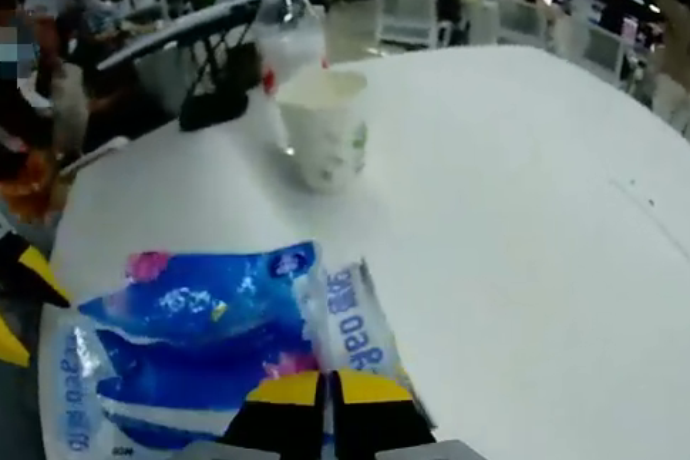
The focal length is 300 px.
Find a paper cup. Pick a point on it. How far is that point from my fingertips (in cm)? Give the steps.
Where the fingertips would meet: at (343, 358), depth ~ 12.8 cm
Paper cup: at (319, 101), depth ~ 17.8 cm
Ahead = object depth - fingertip depth = 17.8 - 12.8 = 5.0 cm
Right of the fingertips ~ -1.0 cm
Down from the fingertips ~ -14.0 cm
Straight-line distance = sqrt(ahead**2 + right**2 + down**2) = sqrt(5.0**2 + (-1.0)**2 + (-14.0)**2) = 14.9 cm
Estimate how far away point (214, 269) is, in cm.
16.5
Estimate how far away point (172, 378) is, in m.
0.133
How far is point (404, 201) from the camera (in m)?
0.217
